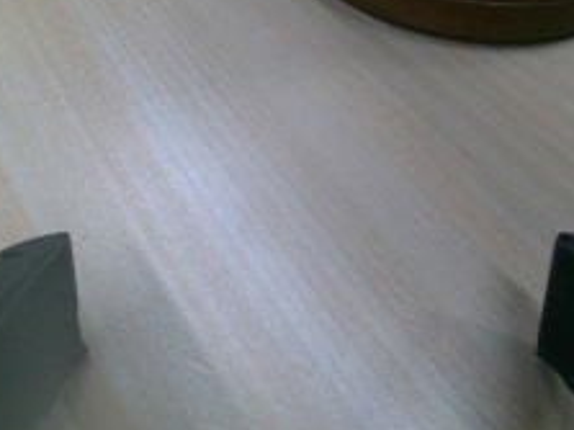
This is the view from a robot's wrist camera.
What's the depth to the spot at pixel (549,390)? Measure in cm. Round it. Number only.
10

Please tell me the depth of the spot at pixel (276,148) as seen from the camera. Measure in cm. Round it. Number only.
12

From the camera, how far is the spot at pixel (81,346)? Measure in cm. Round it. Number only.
10

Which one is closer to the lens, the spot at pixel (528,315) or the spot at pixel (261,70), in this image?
spot at pixel (528,315)

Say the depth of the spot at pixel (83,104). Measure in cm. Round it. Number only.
13

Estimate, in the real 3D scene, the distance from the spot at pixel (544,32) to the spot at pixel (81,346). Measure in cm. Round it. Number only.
12

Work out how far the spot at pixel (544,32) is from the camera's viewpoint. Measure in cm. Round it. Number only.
14

